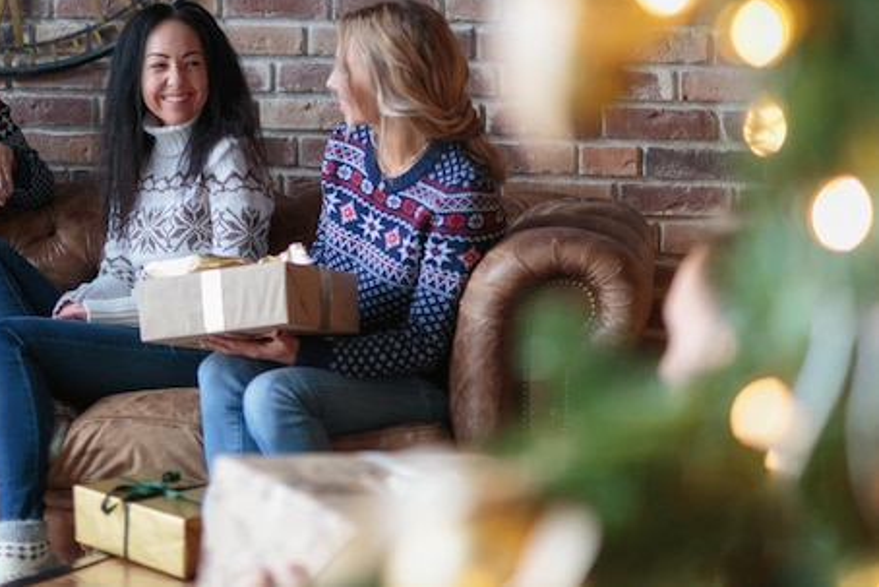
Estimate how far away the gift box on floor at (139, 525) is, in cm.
451.6
